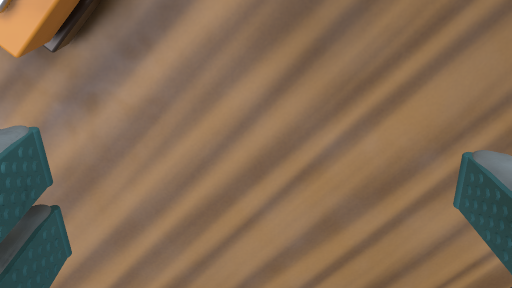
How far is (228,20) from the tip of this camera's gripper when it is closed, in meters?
0.170

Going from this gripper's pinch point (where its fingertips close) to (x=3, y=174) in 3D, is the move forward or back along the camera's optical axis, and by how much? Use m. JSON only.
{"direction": "back", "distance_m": 0.026}

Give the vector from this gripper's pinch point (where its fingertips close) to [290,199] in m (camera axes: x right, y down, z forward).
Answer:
(0.026, 0.030, 0.201)

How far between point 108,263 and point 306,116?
201 mm

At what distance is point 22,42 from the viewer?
215mm

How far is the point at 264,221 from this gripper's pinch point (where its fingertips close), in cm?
21.4

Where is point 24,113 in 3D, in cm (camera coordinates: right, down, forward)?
(-15.8, -2.1, 30.0)

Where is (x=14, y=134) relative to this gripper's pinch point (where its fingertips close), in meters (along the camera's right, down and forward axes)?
(-0.064, -0.015, -0.017)

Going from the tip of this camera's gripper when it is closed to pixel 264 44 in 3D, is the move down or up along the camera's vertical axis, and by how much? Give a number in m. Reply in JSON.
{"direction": "up", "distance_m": 0.077}

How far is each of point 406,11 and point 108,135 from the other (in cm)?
21.5

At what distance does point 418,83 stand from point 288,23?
0.097m

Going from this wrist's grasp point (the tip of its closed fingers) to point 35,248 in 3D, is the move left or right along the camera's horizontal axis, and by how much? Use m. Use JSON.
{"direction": "left", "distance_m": 0.060}

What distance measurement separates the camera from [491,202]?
11.4 cm

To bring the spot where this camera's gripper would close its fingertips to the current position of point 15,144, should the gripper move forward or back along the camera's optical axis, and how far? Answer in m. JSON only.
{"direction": "back", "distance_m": 0.020}

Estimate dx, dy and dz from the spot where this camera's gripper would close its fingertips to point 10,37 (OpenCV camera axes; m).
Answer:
(-0.120, -0.065, 0.082)

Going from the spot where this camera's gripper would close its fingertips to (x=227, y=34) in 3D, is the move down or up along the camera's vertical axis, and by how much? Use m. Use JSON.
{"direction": "up", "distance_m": 0.082}

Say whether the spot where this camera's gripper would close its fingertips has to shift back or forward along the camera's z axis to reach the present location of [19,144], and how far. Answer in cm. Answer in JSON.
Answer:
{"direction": "back", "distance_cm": 1.9}

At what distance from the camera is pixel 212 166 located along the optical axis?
0.320 m

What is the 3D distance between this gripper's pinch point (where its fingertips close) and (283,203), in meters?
0.206

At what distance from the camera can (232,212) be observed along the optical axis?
337 millimetres
